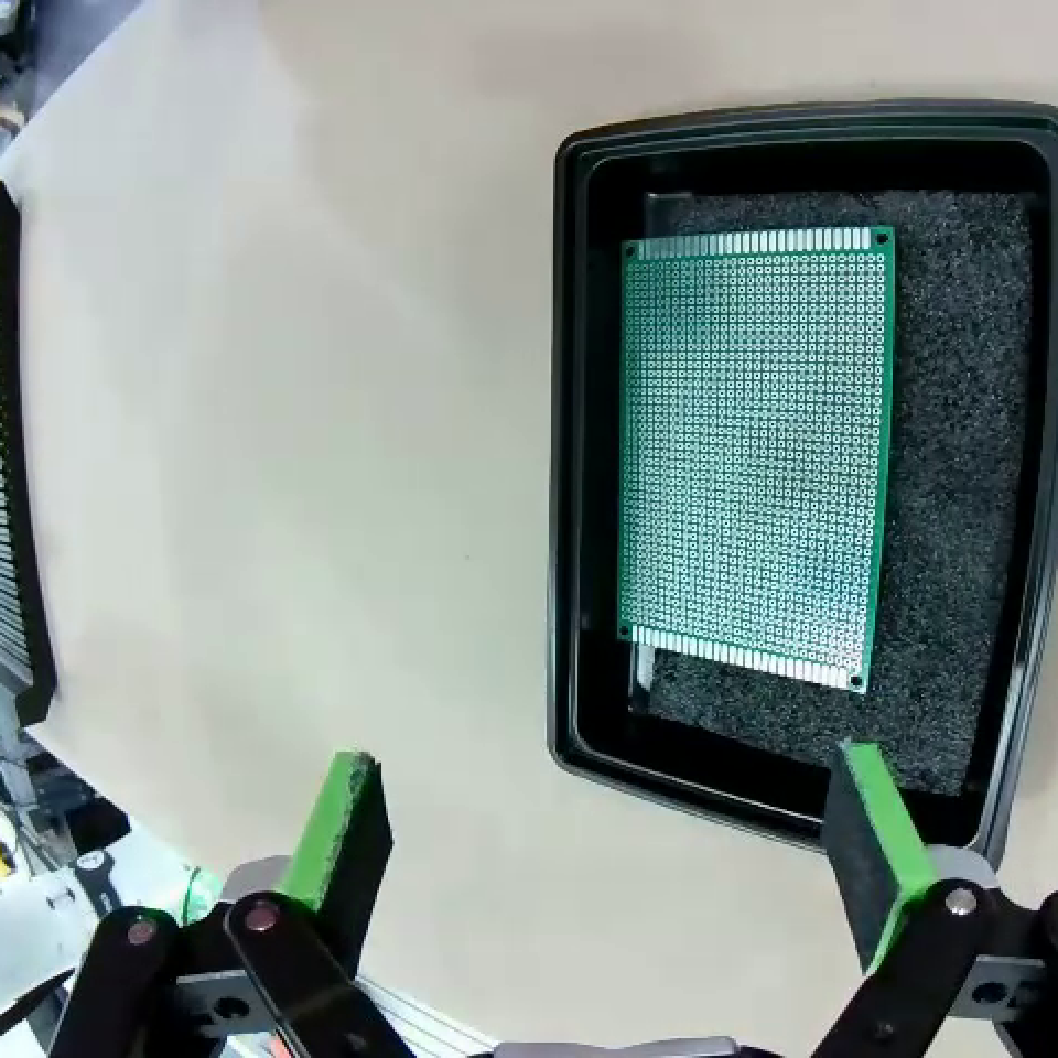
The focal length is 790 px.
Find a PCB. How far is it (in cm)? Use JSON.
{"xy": [757, 450], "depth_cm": 20.9}
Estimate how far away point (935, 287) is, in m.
0.17
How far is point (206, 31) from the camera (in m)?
0.33
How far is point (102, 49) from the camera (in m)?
0.41
